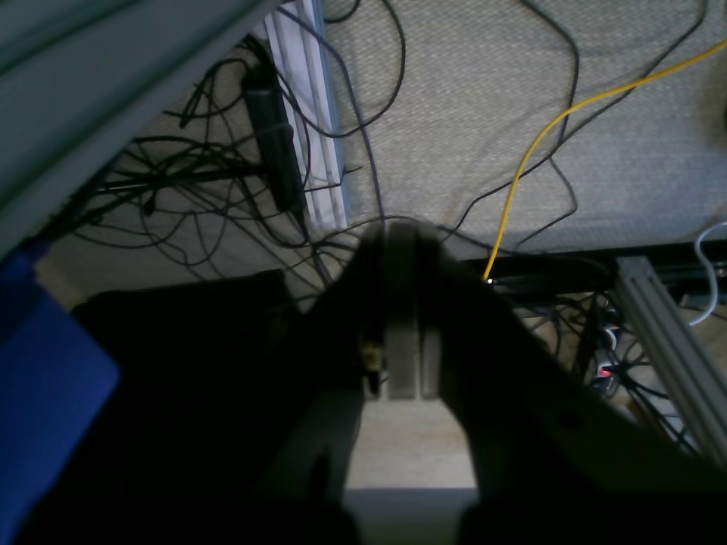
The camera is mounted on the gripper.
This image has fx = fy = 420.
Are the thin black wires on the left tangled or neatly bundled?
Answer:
Tangled
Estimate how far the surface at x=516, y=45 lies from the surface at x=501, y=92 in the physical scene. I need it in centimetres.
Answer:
6.6
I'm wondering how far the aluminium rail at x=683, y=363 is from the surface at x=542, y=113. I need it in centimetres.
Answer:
46.2
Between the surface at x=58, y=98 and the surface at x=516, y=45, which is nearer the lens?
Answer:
surface at x=58, y=98
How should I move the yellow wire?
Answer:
Lift it gently without tugging, so that it doesn't snag or pull loose at its ends.
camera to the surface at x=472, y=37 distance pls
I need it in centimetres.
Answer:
56.2
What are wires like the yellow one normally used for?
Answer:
Carrying electrical power or signals
